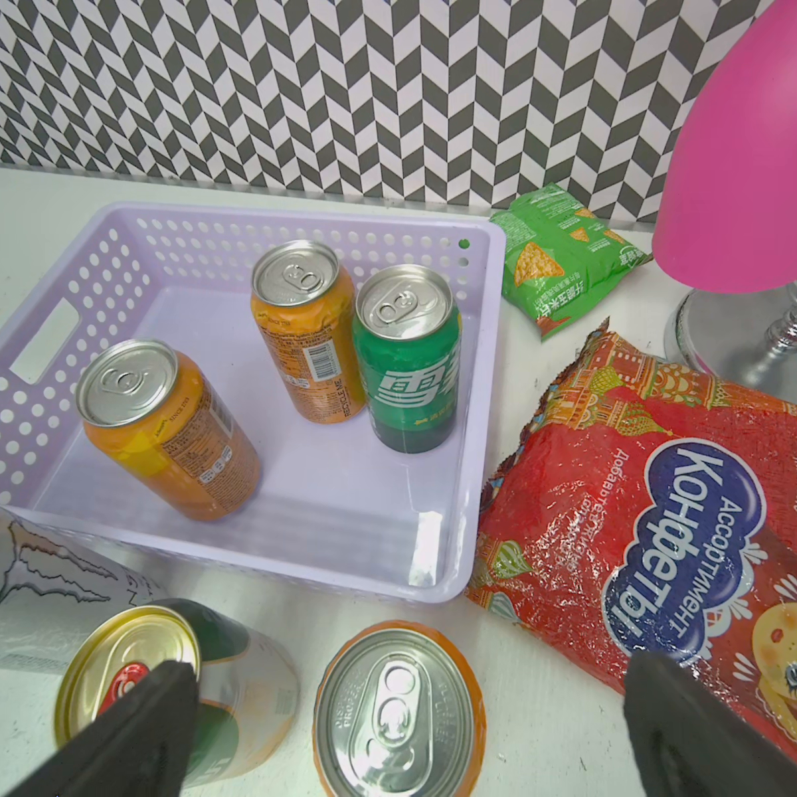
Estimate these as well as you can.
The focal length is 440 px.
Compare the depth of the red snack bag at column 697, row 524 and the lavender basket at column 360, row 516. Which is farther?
The lavender basket lies farther out.
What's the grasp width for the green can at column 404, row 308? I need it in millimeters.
59 mm wide.
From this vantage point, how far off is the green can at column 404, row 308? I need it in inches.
I'd say 9.7 in.
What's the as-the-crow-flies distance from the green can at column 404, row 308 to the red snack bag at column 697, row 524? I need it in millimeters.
194 mm
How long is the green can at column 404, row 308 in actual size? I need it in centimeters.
Probably 12.2 cm.
